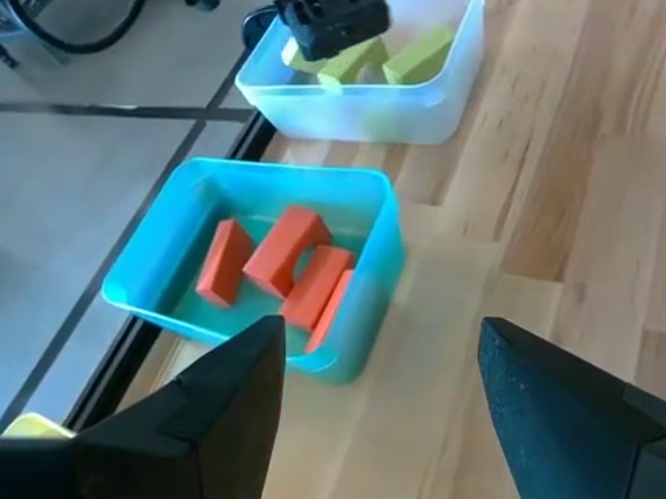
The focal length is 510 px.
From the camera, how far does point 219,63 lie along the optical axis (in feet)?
7.96

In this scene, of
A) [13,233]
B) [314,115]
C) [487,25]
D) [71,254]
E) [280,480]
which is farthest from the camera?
[13,233]

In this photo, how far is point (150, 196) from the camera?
2.04 m

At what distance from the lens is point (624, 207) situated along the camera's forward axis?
0.31 m

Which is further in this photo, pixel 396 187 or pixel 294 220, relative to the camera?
pixel 396 187

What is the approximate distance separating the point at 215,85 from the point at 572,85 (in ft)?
7.11

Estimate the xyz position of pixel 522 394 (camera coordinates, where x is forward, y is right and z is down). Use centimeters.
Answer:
(8.7, 3.3, 2.5)

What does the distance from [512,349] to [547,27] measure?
0.41 m

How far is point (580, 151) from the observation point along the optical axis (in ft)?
1.12

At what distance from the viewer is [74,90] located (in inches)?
113.77

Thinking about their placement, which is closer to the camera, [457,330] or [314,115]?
[457,330]

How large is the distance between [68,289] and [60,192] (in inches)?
25.53

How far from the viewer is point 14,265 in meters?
2.14

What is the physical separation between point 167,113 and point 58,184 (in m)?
0.60

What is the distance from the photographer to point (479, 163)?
0.37m

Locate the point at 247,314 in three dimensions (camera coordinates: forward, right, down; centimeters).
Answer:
(37.3, -6.2, 4.8)

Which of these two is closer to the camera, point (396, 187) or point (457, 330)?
point (457, 330)

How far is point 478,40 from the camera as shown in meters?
0.40

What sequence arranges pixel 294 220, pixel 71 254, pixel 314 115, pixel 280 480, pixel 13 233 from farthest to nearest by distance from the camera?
pixel 13 233 → pixel 71 254 → pixel 314 115 → pixel 294 220 → pixel 280 480

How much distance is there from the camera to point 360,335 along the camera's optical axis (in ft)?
0.97

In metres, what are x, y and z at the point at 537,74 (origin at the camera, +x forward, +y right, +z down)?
(0.394, 0.160, -0.137)

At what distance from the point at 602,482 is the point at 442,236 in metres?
0.29

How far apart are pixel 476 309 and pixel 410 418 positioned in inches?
3.00
